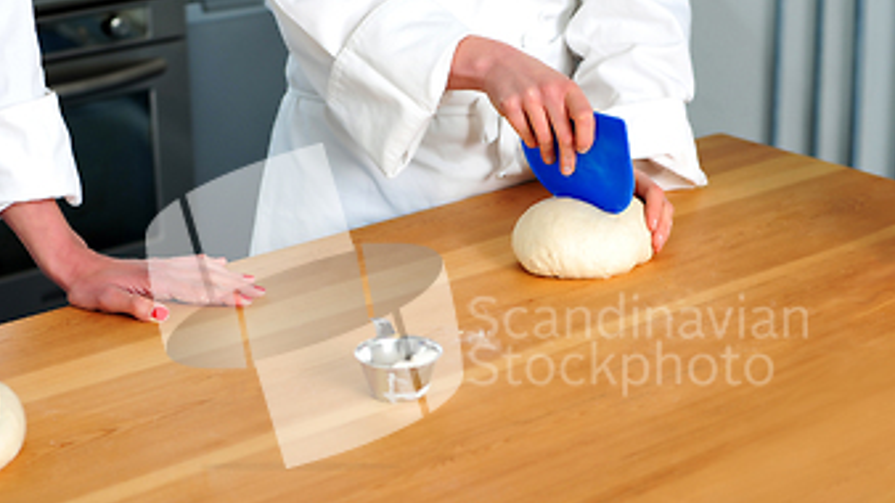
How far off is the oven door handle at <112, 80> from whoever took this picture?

The camera depth at the oven door handle at <112, 80> is 291 cm.

